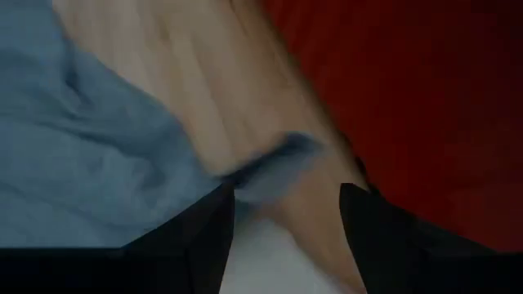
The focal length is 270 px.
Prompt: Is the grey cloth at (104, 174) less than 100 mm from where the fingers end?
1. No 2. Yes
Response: 1.

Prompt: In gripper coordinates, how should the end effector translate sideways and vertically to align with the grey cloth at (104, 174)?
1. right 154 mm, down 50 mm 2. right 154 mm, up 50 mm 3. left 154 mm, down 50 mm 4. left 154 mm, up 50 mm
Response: 3.

